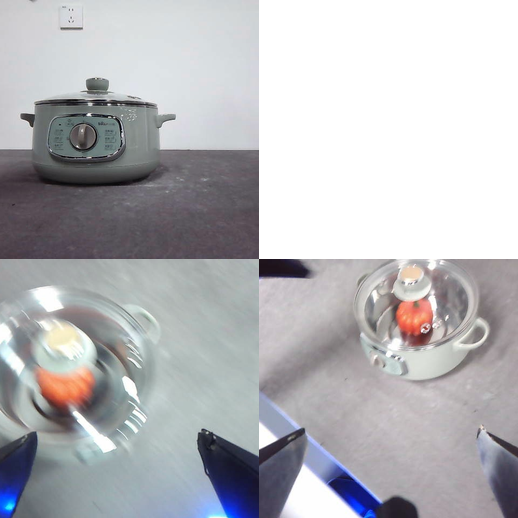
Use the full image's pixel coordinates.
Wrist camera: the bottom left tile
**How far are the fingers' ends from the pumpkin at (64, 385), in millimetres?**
Distance is 216 mm.

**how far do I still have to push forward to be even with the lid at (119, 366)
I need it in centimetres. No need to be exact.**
Around 30 cm to go.

